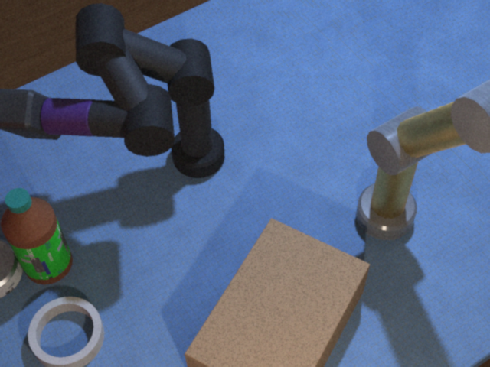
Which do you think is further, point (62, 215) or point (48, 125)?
point (62, 215)

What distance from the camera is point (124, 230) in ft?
3.702

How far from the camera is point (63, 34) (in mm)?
2441

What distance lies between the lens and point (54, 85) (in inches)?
50.75

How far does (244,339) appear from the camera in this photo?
0.940 meters

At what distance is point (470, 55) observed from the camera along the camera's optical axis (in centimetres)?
131.1

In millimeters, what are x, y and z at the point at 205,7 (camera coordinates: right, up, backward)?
(-71, 318, -1387)

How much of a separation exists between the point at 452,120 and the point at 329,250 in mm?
262

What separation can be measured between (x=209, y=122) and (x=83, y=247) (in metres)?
0.256

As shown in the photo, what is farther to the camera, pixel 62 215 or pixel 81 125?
pixel 62 215

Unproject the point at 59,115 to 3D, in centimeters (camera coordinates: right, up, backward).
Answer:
(-23.3, 8.6, -96.6)

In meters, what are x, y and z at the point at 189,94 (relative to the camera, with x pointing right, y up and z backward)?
(-0.074, 0.118, -1.023)

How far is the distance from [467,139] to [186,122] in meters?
0.431

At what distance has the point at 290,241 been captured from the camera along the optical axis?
101.6 cm

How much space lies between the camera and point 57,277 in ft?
3.527

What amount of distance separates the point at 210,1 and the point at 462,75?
0.464 metres

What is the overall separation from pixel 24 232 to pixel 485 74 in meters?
0.787

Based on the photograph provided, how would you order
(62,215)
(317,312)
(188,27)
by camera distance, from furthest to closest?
1. (188,27)
2. (62,215)
3. (317,312)

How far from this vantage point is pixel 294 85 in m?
1.280

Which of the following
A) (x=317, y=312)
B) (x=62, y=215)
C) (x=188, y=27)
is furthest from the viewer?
(x=188, y=27)

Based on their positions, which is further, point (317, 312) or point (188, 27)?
point (188, 27)

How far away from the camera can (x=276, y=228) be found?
102.8 cm

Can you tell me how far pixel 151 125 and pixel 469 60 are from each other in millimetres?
640
